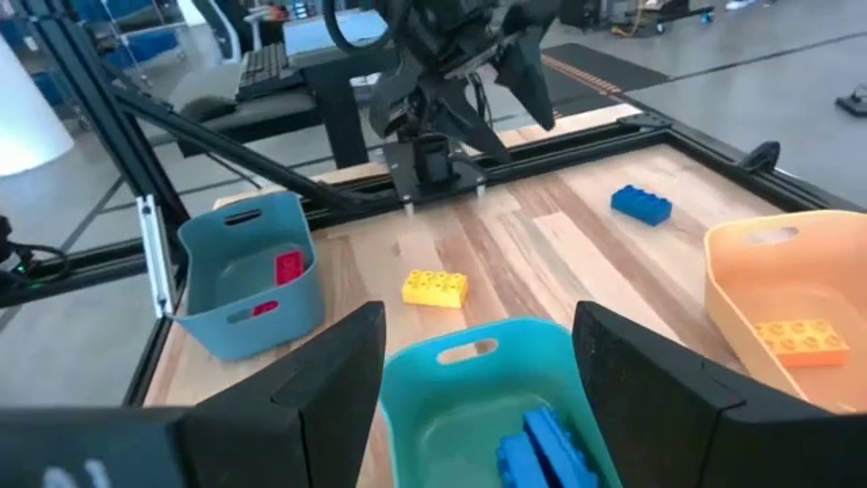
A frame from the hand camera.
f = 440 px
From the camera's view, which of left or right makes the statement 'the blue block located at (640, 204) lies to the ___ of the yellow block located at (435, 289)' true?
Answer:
right
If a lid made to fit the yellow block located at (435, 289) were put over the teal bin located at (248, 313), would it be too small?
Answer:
yes
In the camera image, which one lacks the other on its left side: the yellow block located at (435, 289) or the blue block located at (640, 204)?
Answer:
the yellow block
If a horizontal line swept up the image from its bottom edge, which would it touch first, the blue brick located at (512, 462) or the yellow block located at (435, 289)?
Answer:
the blue brick
